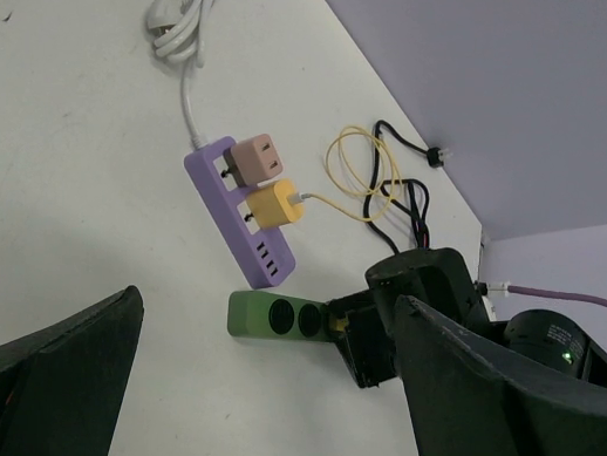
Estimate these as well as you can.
The yellow plug near (273, 205) sits 44.7 centimetres from the camera.
The distance of the spot at pixel (96, 216) from the pink plug near (258, 158) is about 15.0 centimetres.
The pink plug near (258, 158) appears at a camera distance of 42.5 centimetres.
Of the spot at pixel (456, 67) and the spot at pixel (101, 9), the lower depth value goes to the spot at pixel (101, 9).
The distance from the spot at pixel (456, 67) to the yellow plug near (273, 205) is 45.8 centimetres.
The spot at pixel (96, 216) sits 37.3 centimetres from the camera.
